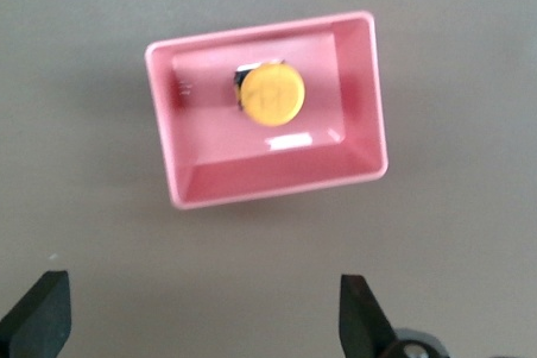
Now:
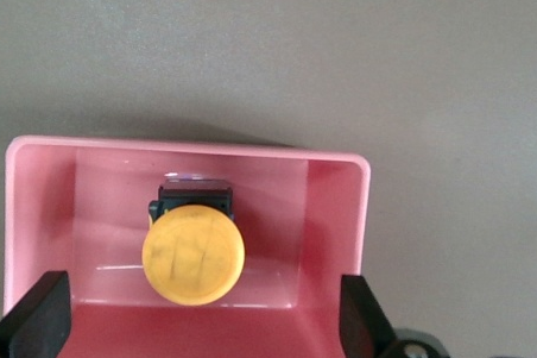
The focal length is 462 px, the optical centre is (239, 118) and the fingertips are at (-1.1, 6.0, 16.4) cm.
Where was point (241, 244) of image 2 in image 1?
[301, 81]
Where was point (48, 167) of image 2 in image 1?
[169, 64]
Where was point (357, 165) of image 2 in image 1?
[364, 20]
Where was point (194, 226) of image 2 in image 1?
[269, 74]
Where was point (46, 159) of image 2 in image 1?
[168, 58]
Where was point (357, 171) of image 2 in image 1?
[365, 25]
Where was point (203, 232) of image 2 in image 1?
[276, 76]
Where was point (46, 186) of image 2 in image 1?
[170, 79]
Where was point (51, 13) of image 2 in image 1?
out of view
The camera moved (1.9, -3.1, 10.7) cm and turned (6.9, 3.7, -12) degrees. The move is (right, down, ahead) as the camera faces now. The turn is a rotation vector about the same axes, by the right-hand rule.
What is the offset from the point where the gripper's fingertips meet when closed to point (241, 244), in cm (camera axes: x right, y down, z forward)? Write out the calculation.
Same point in image 1: (301, 81)
Lens distortion: small
Corrected for the turn = (301, 81) rotated by (-6.9, -3.7, 12) degrees = (271, 147)
Disparity in y = 147 − 244 = -97 px
Pixels from centre = 147 − 118 = 29 px
Depth = (focal length × move down − pixels from centre × move ahead) ÷ disparity = (462 × (-3.1) − 29 × 10.7) ÷ (-97) = (-1432.2 − 310.3) ÷ (-97) = -1742.5 ÷ (-97) = 18.0 cm
Right of the camera = (x − centre x) × depth ÷ focal length = (241 − 239) × 18.0 ÷ 462 = 0.1 cm
Down from the camera = (y − centre y) × depth ÷ focal length = (244 − 118) × 18.0 ÷ 462 = 4.9 cm
From the fingertips = (right, down, depth) − fingertips = (0.1, 4.9, 18.0) − (-1.1, 6.0, 16.4) = (1.2, -1.1, 1.6) cm
If I closed now, would that point be between the fingertips? no
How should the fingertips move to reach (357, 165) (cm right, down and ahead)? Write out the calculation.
Same point in image 1: (364, 20)
Lens distortion: small
Corrected for the turn = (364, 20) rotated by (-6.9, -3.7, 12) degrees = (342, 102)
Disparity in y = 102 − 165 = -63 px
Pixels from centre = 102 − 118 = -16 px
Depth = (focal length × move down − pixels from centre × move ahead) ÷ disparity = (462 × (-3.1) − (-16) × 10.7) ÷ (-63) = (-1432.2 − (-171.2)) ÷ (-63) = -1261 ÷ (-63) = 20.0 cm
Right of the camera = (x − centre x) × depth ÷ focal length = (357 − 239) × 20.0 ÷ 462 = 5.1 cm
Down from the camera = (y − centre y) × depth ÷ focal length = (165 − 118) × 20.0 ÷ 462 = 2.0 cm
From the fingertips = (right, down, depth) − fingertips = (5.1, 2.0, 20.0) − (-1.1, 6.0, 16.4) = (6.2, -4.0, 3.6) cm
If I closed now, would that point be between the fingertips? no
